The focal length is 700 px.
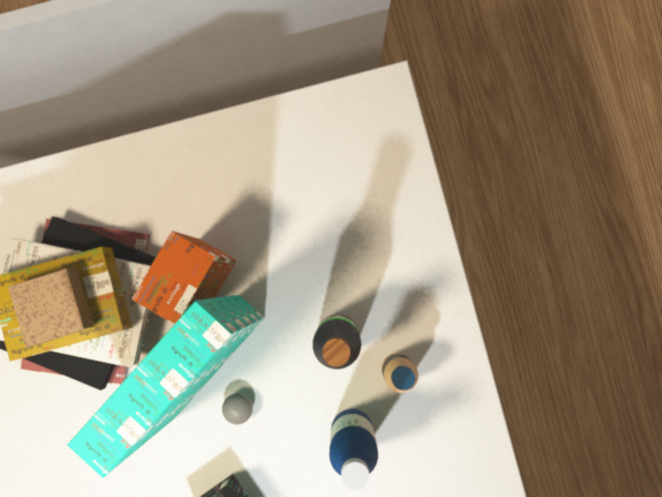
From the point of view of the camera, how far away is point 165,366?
0.691 m

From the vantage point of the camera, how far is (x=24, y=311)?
2.812 ft

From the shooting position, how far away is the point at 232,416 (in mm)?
941

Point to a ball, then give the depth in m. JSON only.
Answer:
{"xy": [237, 408], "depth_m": 0.941}

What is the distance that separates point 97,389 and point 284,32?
60.4 cm

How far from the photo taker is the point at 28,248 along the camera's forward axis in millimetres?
937

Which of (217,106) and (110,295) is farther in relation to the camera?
(217,106)

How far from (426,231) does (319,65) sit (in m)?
0.468

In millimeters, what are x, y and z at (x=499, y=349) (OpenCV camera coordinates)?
(439, 262, 1819)

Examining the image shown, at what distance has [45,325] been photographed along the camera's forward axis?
856 mm

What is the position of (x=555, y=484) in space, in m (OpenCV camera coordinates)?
(0.580, 0.610, 1.801)

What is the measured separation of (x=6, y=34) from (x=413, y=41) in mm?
1214

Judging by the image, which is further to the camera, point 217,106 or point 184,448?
point 217,106

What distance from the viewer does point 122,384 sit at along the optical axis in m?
0.691

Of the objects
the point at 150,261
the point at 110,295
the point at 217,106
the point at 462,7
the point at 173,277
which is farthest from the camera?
the point at 462,7

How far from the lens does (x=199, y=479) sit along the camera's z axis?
97.9 cm

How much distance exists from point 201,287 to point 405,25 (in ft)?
4.116

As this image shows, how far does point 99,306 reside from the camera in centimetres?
89.2
